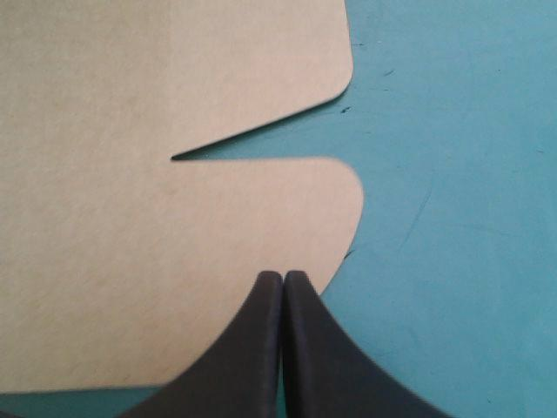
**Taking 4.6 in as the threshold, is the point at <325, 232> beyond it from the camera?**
Yes.

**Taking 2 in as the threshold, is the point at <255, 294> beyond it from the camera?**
Yes.

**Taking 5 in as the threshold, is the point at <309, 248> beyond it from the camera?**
Yes.

